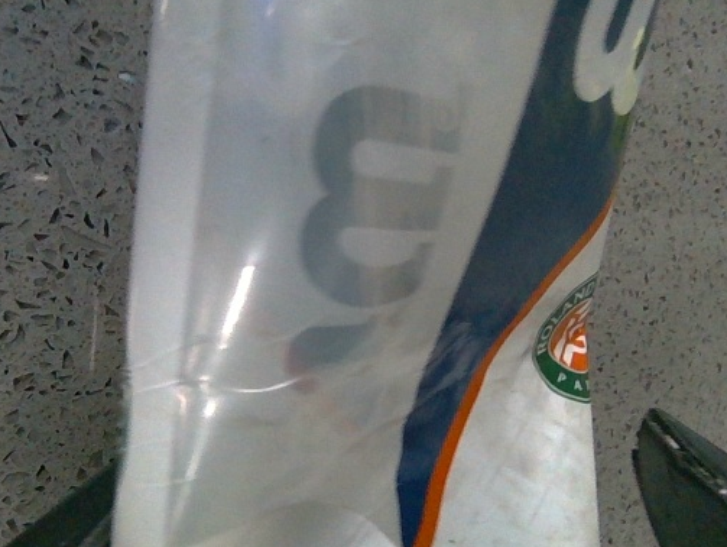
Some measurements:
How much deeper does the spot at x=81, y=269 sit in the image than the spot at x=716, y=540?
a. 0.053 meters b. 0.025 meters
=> b
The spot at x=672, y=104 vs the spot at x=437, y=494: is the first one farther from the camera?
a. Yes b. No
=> a
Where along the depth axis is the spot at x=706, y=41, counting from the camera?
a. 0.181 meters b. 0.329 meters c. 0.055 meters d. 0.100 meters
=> a
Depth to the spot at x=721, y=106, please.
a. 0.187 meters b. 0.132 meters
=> a
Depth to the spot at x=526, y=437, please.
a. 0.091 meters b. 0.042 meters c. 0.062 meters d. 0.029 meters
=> a
